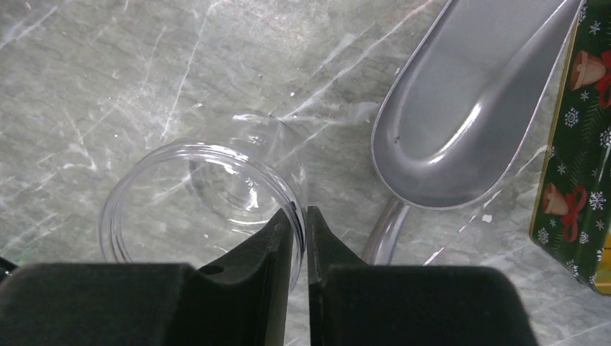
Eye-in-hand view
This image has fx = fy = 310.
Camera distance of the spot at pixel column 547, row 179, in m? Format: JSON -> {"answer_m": 0.208}
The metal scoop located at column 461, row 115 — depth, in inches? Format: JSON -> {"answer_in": 7.9}
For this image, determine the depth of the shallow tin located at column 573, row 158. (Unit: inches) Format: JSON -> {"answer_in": 7.3}
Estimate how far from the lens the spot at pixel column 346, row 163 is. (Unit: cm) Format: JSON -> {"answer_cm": 21.5}
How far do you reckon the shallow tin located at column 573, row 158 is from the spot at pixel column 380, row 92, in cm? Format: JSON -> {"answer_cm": 12.1}
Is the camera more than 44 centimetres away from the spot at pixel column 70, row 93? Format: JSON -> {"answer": false}
